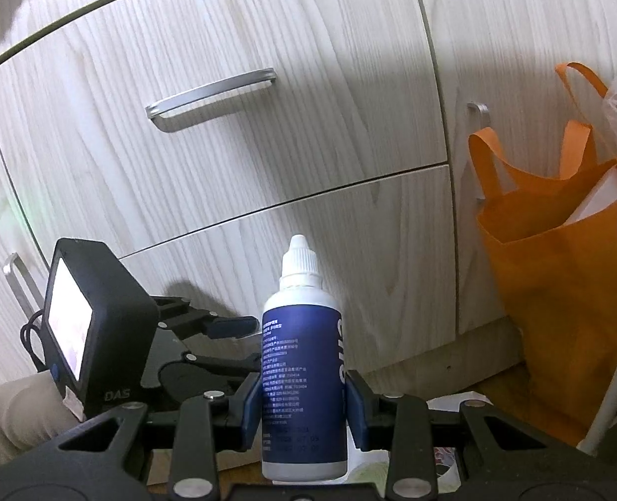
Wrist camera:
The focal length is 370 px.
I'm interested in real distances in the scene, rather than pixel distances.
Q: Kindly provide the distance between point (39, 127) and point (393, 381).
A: About 47 centimetres apart.
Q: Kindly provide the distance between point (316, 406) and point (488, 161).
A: About 27 centimetres apart.
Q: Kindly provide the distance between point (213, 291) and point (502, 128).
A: About 31 centimetres apart.
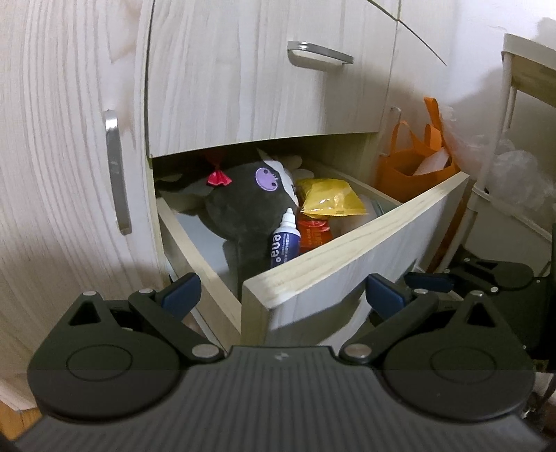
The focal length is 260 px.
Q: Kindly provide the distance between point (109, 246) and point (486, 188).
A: About 50 centimetres apart.
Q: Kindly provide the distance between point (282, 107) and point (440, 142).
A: About 36 centimetres apart.
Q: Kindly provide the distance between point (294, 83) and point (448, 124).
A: About 37 centimetres apart.
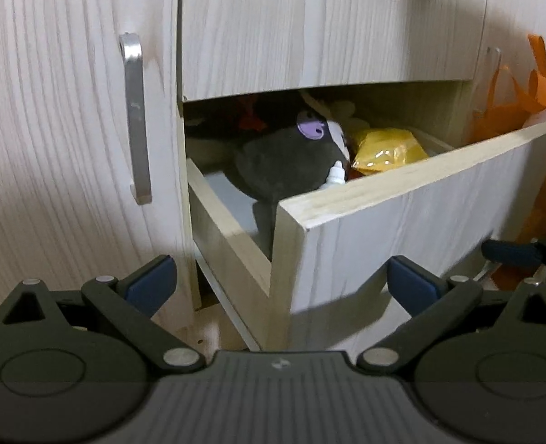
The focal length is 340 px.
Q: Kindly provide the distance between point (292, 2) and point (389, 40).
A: About 10 centimetres apart.
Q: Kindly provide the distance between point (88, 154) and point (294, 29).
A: About 15 centimetres apart.
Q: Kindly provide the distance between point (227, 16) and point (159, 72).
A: About 5 centimetres apart.
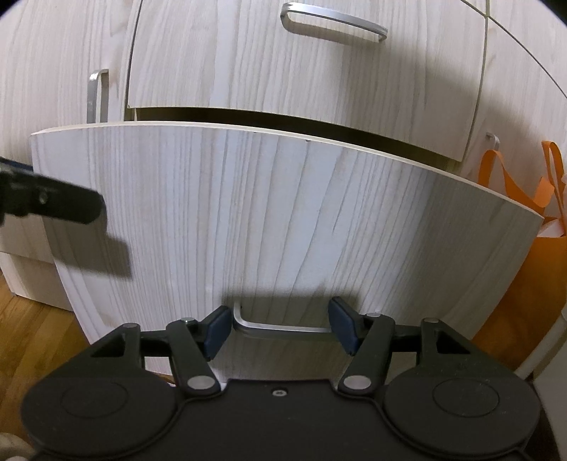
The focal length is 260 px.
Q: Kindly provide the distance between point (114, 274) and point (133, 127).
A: About 9 centimetres apart.
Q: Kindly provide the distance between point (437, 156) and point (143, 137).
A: About 30 centimetres apart.
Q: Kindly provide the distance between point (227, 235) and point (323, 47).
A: About 19 centimetres apart.
